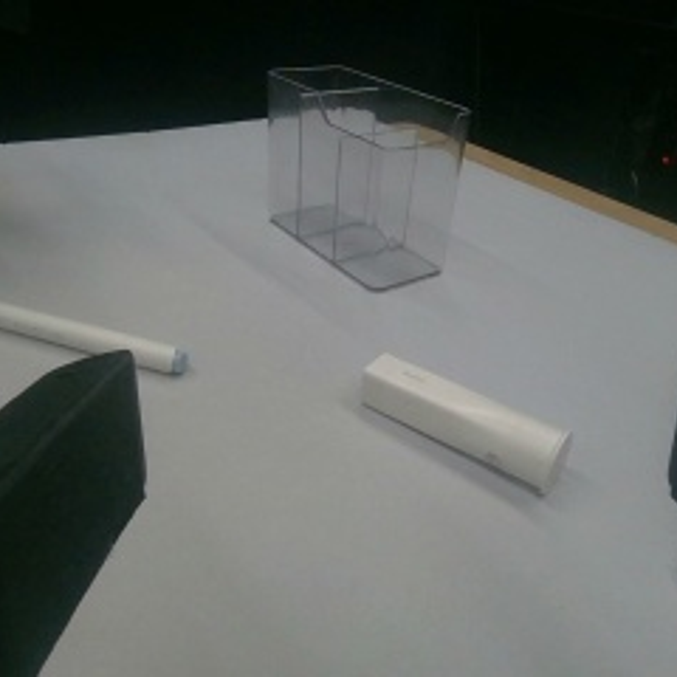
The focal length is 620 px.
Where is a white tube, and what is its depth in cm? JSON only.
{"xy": [159, 359], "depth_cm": 27.9}
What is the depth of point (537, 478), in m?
0.232
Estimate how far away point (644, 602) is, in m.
0.203
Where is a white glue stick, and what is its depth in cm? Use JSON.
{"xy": [464, 418], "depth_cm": 24.5}
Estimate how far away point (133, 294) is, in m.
0.343
